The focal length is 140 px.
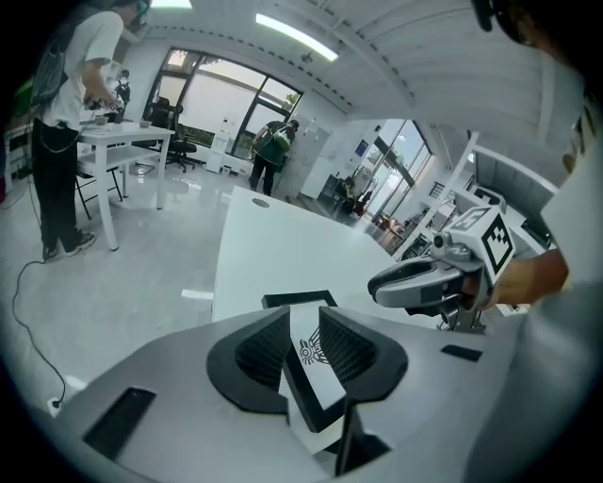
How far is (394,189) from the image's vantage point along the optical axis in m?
5.689

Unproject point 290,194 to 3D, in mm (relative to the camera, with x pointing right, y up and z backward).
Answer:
(-384, 1216, -3742)

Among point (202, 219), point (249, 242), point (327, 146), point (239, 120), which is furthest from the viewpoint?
point (327, 146)

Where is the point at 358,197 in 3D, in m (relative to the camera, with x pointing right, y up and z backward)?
(1.907, 1.499, -4.788)

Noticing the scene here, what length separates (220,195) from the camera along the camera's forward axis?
2068mm

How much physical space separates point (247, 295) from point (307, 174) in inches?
148.72

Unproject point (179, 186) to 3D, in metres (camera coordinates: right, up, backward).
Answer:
(-1.898, 0.810, -1.673)

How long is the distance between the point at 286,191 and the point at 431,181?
7.664 metres

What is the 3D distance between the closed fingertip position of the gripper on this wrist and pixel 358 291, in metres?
0.273

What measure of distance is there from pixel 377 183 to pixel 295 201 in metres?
3.455

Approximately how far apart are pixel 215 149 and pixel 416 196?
847.3 centimetres

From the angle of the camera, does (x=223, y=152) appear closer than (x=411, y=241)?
No

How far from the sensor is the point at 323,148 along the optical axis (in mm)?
3534

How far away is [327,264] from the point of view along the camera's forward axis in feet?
1.198

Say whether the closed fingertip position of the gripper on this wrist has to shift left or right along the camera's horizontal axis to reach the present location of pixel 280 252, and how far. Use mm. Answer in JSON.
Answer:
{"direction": "left", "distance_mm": 61}

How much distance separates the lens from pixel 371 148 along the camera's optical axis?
4205 millimetres

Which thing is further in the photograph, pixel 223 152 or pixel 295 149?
pixel 295 149

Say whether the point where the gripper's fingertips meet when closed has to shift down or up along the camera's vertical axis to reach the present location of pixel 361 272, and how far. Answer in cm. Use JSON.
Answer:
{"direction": "down", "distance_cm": 4.9}

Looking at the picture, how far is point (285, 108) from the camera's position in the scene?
2.841 m

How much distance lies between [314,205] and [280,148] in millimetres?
1923

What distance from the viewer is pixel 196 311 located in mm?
730

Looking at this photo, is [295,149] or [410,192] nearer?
[295,149]

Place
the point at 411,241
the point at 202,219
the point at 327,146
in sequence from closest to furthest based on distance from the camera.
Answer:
the point at 411,241 < the point at 202,219 < the point at 327,146

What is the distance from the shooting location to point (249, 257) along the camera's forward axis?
25.0 centimetres

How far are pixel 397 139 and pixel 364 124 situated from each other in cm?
196.7

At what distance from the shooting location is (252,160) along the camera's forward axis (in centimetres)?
332.0

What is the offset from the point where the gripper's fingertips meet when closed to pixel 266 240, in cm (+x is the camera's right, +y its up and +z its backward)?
(-9.6, 5.3, -20.7)
